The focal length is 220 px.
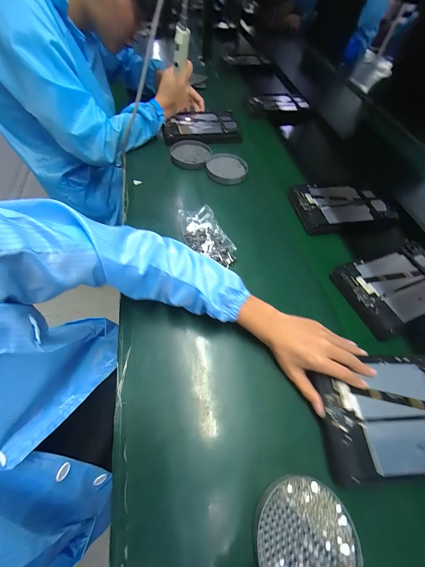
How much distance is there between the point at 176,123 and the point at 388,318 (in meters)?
0.806

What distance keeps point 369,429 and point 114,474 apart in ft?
1.100

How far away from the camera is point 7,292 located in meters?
0.214

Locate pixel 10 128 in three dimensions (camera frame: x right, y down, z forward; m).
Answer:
(-0.556, -0.427, 0.609)

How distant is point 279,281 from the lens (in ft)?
1.929

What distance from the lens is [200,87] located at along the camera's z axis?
0.930 m

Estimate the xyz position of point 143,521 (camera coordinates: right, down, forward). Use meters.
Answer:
(-0.079, 0.270, 0.251)

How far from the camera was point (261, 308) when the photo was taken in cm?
34.5

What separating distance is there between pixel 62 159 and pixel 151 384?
0.706 m

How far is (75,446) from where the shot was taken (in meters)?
0.363

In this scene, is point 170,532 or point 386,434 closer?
point 170,532

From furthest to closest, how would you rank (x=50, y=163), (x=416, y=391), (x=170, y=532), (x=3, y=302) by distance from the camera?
(x=50, y=163), (x=416, y=391), (x=170, y=532), (x=3, y=302)

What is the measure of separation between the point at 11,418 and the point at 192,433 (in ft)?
0.670

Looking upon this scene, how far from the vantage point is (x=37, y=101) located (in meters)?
0.523

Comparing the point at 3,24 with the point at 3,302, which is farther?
the point at 3,24

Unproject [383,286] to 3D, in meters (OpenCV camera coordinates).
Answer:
(0.340, 0.007, 0.440)

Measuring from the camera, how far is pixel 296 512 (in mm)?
260

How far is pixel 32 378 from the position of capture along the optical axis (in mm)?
236

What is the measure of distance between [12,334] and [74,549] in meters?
0.477

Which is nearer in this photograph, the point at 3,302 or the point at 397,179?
the point at 3,302

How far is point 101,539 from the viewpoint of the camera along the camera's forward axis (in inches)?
31.09

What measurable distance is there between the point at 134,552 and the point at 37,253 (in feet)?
1.096

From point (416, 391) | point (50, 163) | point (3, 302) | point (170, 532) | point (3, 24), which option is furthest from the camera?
point (50, 163)
